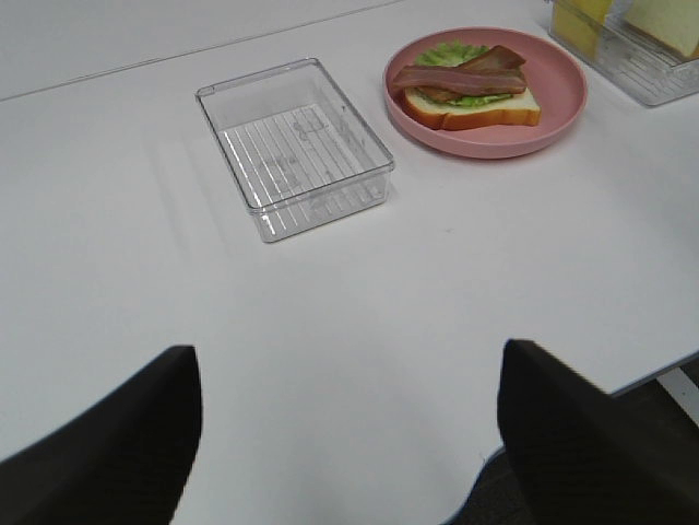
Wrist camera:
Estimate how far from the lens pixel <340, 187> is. 0.455 m.
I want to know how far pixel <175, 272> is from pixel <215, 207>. 0.079 m.
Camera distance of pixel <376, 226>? 0.480 m.
